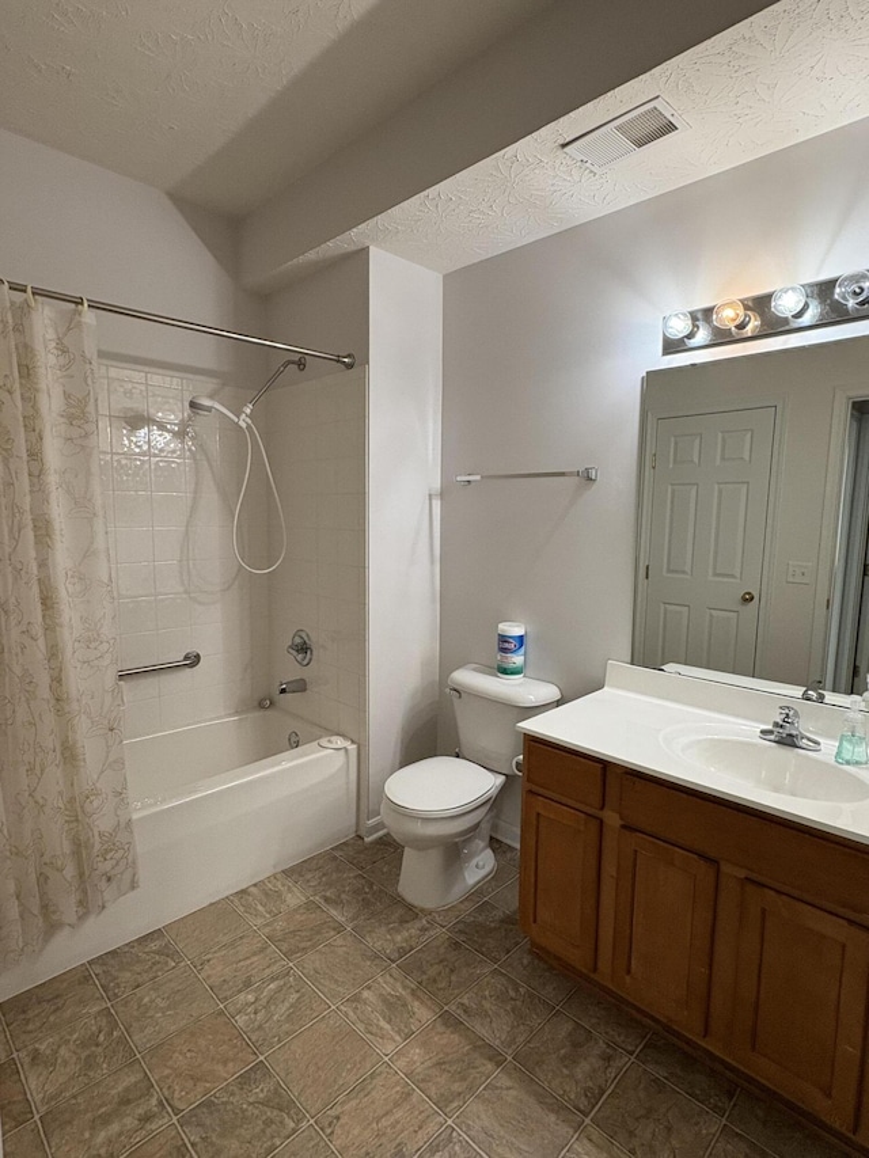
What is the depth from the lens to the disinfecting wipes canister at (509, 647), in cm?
232.6
